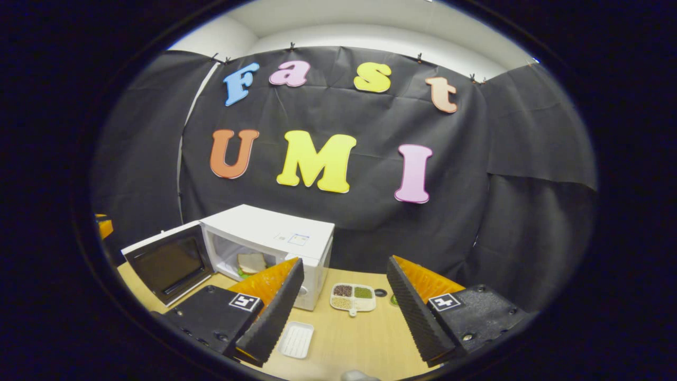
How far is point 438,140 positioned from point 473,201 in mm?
391

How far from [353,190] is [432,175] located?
383 millimetres

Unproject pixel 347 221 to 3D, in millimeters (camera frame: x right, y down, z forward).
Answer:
(36, 146, 788)

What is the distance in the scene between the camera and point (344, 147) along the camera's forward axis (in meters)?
0.77

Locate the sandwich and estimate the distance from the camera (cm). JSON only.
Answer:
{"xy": [252, 262], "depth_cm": 52.5}

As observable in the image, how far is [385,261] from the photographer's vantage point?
0.78 meters

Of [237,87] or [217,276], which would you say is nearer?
[217,276]

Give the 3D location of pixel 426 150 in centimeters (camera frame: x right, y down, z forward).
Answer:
(40.0, -23.5, 69.7)

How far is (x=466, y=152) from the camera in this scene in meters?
0.66

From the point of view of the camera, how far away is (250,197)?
0.81m

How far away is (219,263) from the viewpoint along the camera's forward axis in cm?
47.5

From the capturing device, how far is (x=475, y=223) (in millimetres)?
673

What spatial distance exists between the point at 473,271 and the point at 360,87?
1.26 meters

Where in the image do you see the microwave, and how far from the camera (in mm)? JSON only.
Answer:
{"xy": [275, 230], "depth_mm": 483}

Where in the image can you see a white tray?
[296, 338]

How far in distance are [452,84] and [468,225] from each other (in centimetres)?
90.3

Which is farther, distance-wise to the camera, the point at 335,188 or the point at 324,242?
the point at 335,188

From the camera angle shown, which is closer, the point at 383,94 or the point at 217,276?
the point at 217,276

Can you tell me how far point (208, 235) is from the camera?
42.7 cm

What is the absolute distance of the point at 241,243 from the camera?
405mm
